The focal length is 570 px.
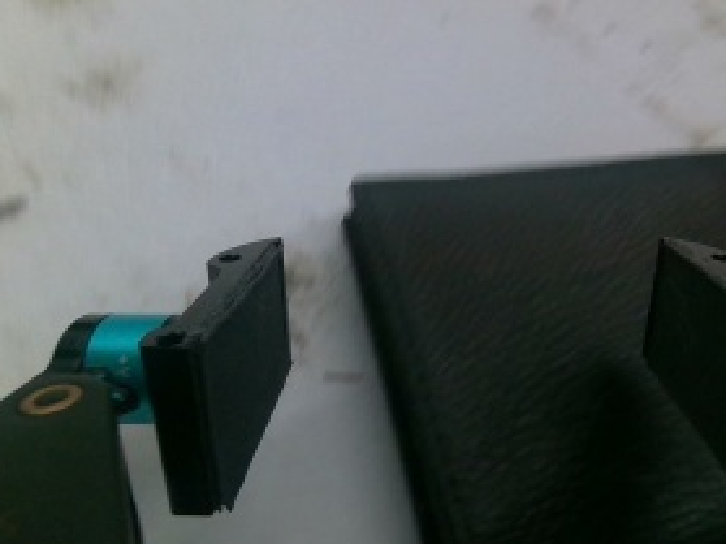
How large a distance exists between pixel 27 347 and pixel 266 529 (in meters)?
0.057

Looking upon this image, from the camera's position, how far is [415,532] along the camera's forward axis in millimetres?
103

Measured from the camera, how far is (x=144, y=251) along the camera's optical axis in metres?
0.126

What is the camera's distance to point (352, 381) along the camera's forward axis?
0.117m

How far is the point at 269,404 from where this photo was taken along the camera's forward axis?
10.2 centimetres

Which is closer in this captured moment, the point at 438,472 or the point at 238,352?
the point at 238,352

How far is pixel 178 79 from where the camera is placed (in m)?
0.153

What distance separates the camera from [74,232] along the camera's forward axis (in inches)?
4.96

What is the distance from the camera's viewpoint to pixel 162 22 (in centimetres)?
16.3

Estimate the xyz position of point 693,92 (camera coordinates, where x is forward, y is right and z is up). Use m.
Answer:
(0.182, 0.113, 0.062)

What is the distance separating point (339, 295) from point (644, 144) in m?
0.109

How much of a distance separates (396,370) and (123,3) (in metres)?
0.130

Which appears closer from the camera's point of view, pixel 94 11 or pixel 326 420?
pixel 326 420

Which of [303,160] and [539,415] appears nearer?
[539,415]

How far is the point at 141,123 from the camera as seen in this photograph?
14.4 cm

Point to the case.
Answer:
[651, 389]

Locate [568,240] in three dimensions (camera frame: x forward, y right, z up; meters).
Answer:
(0.130, 0.049, 0.007)

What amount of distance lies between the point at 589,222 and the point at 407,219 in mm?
49
